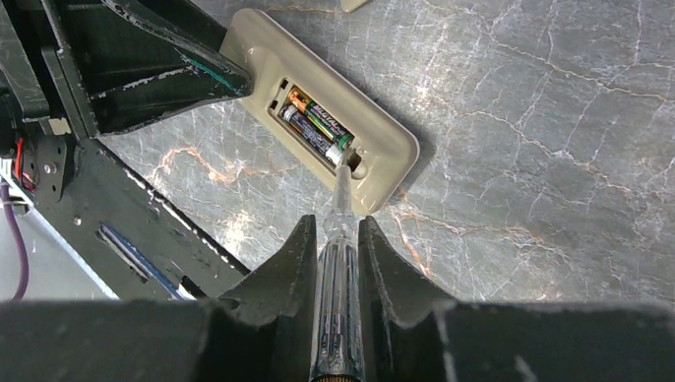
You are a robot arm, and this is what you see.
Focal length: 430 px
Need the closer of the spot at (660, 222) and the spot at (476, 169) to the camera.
spot at (660, 222)
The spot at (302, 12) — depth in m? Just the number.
0.230
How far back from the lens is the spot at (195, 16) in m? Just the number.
0.231
